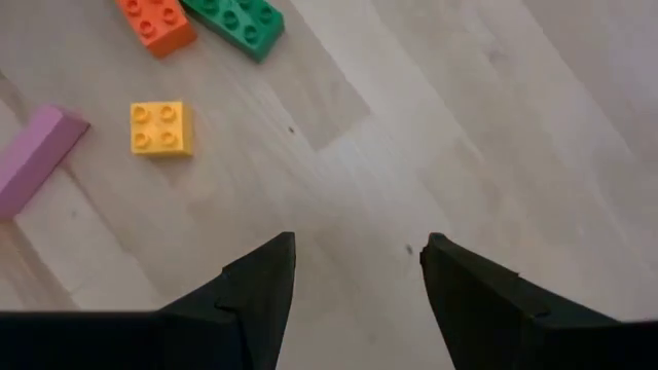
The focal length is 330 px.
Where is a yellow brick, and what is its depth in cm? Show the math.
Pixel: (160, 118)
Endpoints: (161, 102), (161, 155)
Size in pixels = 155 − 102 = 53 px
True size ≈ 3.3 cm
Distance from the camera = focal length × true size ÷ size in pixels = 330 × 3.3 ÷ 53 = 20.5 cm
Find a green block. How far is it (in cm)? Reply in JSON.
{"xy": [245, 21], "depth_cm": 21.1}
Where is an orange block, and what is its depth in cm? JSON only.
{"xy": [160, 25], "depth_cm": 20.9}
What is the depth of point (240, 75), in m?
0.230
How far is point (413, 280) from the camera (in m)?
0.229
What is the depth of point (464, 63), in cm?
23.9
